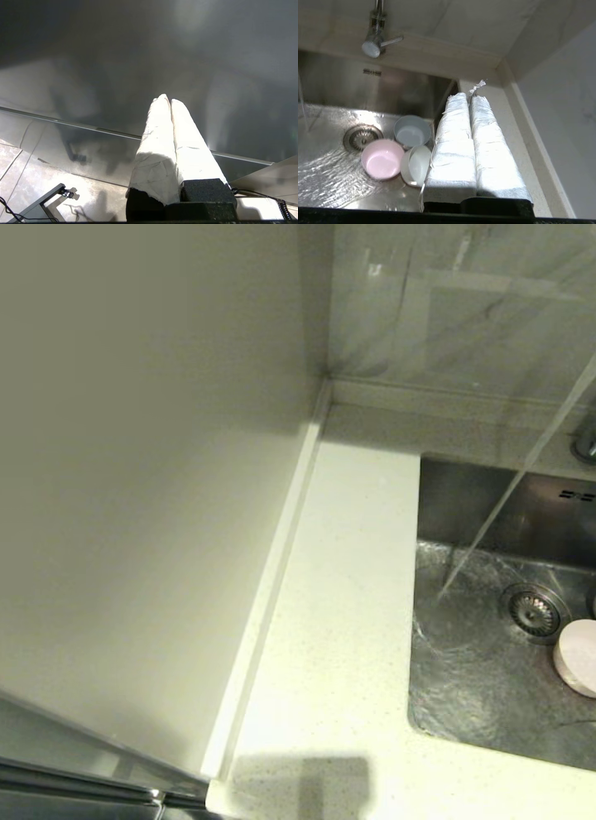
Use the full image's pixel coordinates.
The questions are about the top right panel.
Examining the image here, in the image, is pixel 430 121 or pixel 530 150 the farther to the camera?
pixel 430 121

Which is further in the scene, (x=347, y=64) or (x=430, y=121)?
(x=430, y=121)

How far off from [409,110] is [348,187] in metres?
0.304

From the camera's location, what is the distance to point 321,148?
578 millimetres

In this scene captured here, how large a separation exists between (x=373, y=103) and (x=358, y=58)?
0.555 ft

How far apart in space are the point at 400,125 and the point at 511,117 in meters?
0.371

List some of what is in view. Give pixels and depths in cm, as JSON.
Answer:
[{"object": "narrow counter strip", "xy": [515, 137], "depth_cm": 54.6}, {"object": "grey-blue bowl", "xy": [412, 132], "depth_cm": 70.8}]

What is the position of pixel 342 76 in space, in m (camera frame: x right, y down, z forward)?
(-0.306, -0.103, 0.580)

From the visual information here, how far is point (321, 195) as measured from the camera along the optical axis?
19.91 inches

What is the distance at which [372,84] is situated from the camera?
61.2 centimetres

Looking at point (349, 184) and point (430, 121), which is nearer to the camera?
point (349, 184)

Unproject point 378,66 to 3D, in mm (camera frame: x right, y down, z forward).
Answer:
(-194, -130, 563)

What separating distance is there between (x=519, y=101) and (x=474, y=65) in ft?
0.675

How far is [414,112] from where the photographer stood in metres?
0.721

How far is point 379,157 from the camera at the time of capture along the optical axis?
61.5 centimetres

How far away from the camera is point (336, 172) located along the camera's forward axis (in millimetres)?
552

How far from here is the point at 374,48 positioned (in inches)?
19.57

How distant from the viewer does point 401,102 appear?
0.681 m
